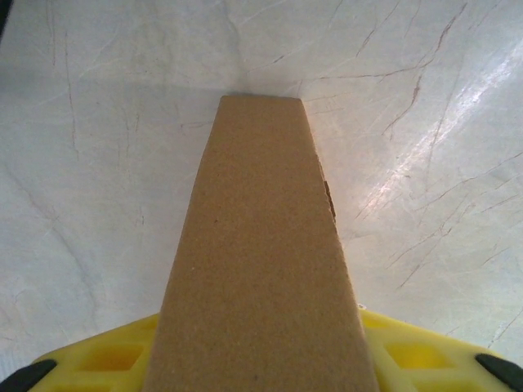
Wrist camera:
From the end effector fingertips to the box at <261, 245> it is 3 cm.
